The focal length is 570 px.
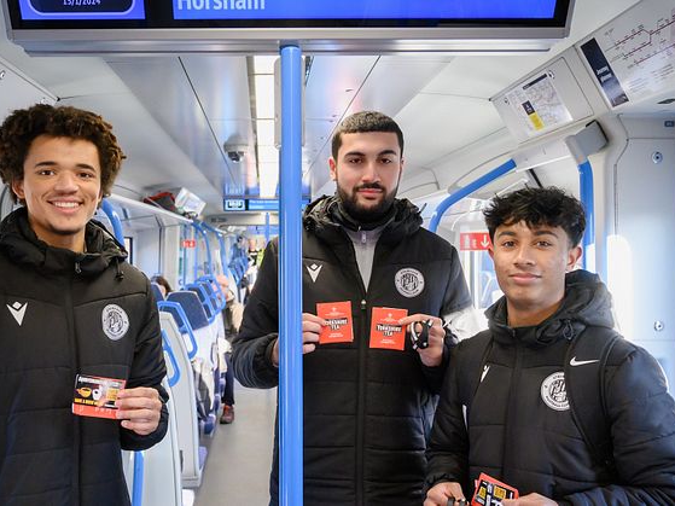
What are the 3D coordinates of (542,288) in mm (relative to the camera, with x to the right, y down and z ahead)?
(587, 100, 1659)

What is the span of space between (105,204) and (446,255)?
1.92 metres

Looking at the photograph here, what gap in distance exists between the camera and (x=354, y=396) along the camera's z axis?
176 centimetres

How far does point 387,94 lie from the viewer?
4.02 metres

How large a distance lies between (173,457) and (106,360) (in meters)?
2.55

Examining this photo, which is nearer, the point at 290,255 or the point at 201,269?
the point at 290,255

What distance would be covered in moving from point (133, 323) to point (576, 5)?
6.94 ft

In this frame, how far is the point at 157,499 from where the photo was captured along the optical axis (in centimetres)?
385

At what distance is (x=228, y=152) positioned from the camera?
6418 millimetres

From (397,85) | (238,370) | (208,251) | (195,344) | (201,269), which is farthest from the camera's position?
(201,269)

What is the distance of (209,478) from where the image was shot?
534cm

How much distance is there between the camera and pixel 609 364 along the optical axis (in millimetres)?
1505

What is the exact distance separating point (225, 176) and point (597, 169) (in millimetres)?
6306

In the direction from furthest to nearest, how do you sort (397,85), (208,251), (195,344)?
1. (208,251)
2. (195,344)
3. (397,85)

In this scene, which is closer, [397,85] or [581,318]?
[581,318]

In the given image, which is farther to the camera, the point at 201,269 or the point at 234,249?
the point at 234,249

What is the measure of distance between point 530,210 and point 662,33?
4.03 feet

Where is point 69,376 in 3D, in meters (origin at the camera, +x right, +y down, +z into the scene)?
(-0.75, 0.34, 1.55)

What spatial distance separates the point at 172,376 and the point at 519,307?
2999 millimetres

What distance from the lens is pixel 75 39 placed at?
3.82 feet

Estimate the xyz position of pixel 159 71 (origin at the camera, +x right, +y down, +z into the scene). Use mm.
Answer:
(-1126, -1147, 3551)

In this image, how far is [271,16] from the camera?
115cm

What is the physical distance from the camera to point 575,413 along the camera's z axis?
1501 mm
